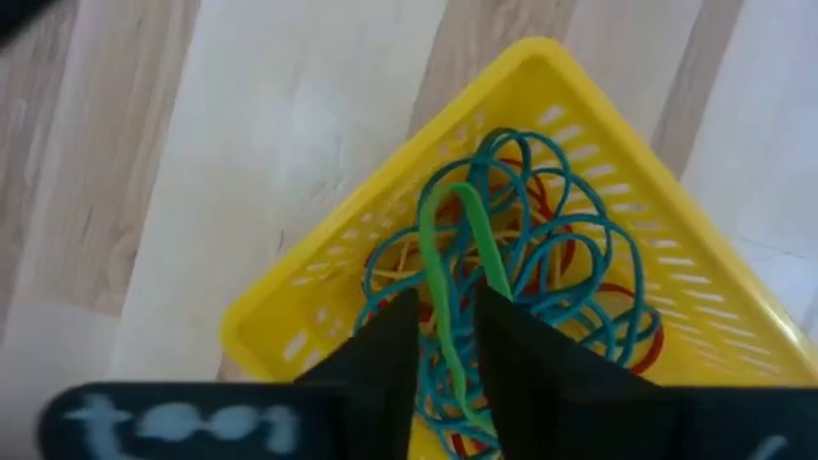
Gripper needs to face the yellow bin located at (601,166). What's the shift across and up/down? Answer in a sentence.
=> You'd go 4.2 cm right and 3.4 cm up.
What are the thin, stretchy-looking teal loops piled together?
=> Rubber bands
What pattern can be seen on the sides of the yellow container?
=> Its sides have rows of short, narrow slots.
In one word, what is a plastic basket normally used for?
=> Storage
